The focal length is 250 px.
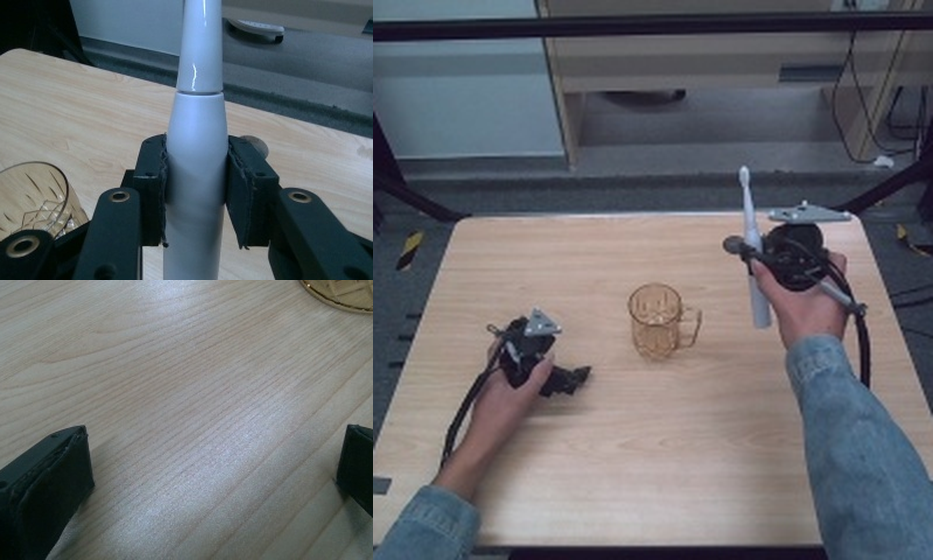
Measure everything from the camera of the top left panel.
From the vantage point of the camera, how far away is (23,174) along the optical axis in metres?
0.21

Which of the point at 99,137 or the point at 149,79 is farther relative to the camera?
the point at 149,79

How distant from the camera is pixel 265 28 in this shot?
1625 millimetres

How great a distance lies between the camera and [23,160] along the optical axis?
336 mm

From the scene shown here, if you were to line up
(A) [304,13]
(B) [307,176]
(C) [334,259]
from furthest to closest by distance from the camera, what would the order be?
(A) [304,13], (B) [307,176], (C) [334,259]

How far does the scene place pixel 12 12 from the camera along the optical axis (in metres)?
1.27

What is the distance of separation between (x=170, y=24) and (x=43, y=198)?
1327 mm

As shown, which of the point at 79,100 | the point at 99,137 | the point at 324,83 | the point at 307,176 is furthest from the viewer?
the point at 324,83

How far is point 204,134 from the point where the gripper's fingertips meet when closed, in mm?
28

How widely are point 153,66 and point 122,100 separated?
3.812 feet

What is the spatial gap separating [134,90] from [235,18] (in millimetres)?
1003

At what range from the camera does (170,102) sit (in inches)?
16.54

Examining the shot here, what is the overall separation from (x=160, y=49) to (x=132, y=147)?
1.29 meters

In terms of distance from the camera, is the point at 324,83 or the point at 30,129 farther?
the point at 324,83

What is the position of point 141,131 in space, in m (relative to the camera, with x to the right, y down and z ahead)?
(-0.067, -0.013, 0.375)

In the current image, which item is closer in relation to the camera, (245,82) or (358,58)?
(245,82)

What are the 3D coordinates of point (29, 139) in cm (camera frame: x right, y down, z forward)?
(-23.3, -0.1, 36.1)

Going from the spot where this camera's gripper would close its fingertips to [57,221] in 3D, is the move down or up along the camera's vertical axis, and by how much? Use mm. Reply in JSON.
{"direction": "down", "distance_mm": 53}

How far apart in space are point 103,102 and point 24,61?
237mm

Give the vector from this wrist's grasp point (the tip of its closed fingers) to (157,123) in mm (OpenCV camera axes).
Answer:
(-46, -32, 274)

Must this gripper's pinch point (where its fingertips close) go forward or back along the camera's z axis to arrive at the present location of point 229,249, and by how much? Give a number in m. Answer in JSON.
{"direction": "forward", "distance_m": 0.152}

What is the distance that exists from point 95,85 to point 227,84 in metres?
1.06

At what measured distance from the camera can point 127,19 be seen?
4.744ft

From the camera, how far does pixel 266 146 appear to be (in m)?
0.36

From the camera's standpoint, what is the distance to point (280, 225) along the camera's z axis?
7.1 centimetres

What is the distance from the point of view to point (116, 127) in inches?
14.93

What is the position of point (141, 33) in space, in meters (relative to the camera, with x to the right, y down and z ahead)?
(-0.266, -0.630, 1.479)
